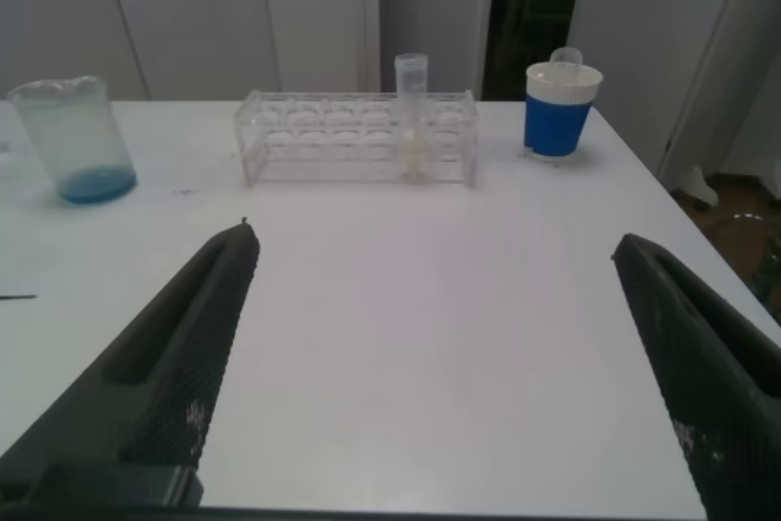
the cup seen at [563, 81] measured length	118 millimeters
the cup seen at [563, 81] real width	68 millimeters
